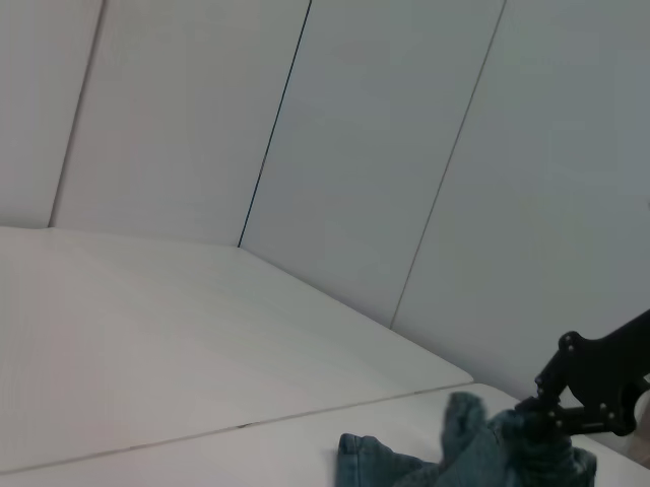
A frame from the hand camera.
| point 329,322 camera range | 99 cm |
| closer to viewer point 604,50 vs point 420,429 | point 420,429 |
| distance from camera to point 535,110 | 93 cm |
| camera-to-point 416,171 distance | 105 cm |
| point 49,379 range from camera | 54 cm |
